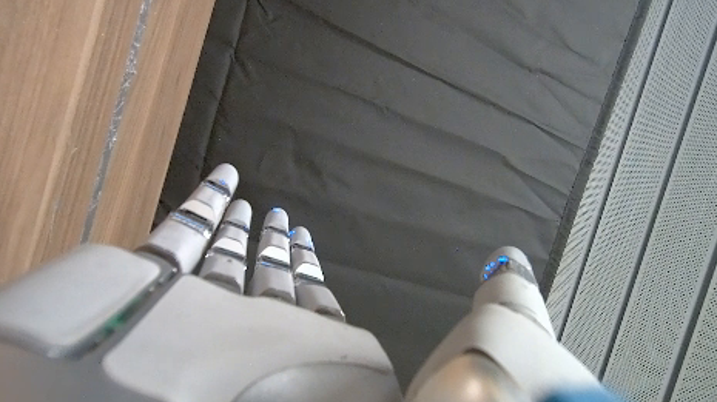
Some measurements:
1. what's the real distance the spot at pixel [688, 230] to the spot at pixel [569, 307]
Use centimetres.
roughly 48 centimetres
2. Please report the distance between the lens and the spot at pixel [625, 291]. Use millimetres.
roughly 1359 millimetres
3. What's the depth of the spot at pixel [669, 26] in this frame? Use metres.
roughly 1.54 metres
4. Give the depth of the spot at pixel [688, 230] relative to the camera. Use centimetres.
roughly 125 centimetres
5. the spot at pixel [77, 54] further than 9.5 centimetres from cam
yes
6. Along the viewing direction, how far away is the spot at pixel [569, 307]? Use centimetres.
roughly 153 centimetres
